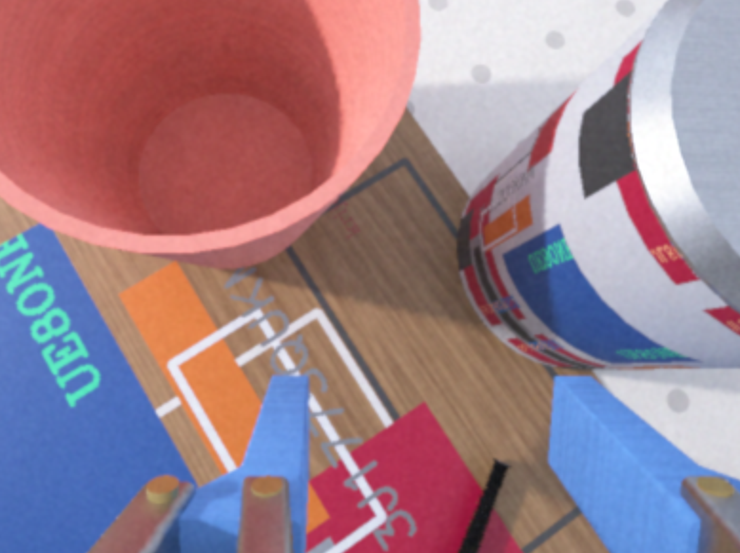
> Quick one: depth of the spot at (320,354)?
0.191 m
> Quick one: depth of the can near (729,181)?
0.094 m
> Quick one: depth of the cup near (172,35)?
0.163 m
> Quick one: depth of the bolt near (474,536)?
0.183 m
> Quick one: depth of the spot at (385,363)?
0.193 m
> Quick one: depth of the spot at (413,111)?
0.210 m
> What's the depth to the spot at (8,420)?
0.175 m
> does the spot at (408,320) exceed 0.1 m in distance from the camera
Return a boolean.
true
